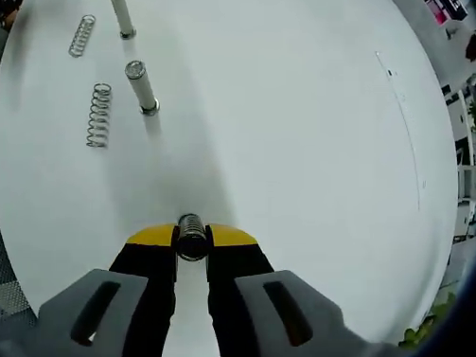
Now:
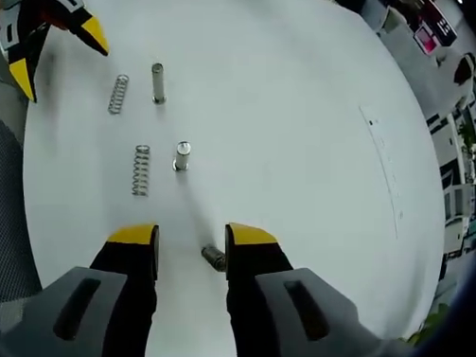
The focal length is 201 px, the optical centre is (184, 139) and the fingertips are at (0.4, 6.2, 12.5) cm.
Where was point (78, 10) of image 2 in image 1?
out of view
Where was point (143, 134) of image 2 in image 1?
[106, 74]
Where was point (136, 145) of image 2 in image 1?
[95, 84]
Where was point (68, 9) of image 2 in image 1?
out of view
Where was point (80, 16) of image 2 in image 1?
out of view
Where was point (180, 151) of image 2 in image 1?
[130, 75]
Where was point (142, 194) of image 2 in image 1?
[100, 145]
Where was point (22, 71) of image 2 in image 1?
out of view
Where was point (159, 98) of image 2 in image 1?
[127, 32]
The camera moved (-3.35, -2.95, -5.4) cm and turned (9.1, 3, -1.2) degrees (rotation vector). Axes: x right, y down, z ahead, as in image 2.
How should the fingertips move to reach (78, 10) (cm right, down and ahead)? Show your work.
In image 1: out of view, so can't triangulate
Depth: about 17.0 cm
Right of the camera: about -12.1 cm
Down from the camera: about -14.7 cm
From the fingertips = (right, down, depth) - fingertips = (-12.1, -14.7, 17.0) - (0.4, 6.2, 12.5) = (-12.5, -20.9, 4.5) cm
Would the fingertips close on that exact spot? no
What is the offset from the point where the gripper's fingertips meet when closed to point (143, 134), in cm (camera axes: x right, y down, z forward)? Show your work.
In image 1: (106, 74)
Lens distortion: too large to triangulate
Depth: about 22.7 cm
Right of the camera = (x - centre x) * depth / focal length = (143 - 184) * 22.7 / 201 = -4.6 cm
Down from the camera = (y - centre y) * depth / focal length = (134 - 139) * 22.7 / 201 = -0.6 cm
From the fingertips = (right, down, depth) - fingertips = (-4.6, -0.6, 22.7) - (0.4, 6.2, 12.5) = (-5.0, -6.8, 10.2) cm
Would the fingertips close on that exact spot? no
